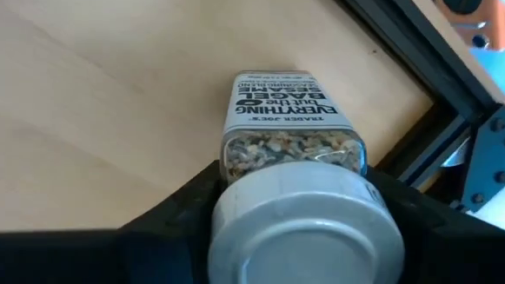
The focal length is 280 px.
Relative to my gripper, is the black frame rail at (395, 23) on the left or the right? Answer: Should be right.
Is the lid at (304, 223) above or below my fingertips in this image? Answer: In the image, the lid at (304, 223) is below the fingertips.
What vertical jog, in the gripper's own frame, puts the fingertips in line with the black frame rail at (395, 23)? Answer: Nudge it 5.5 cm up.
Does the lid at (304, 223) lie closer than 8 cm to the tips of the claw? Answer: Yes.
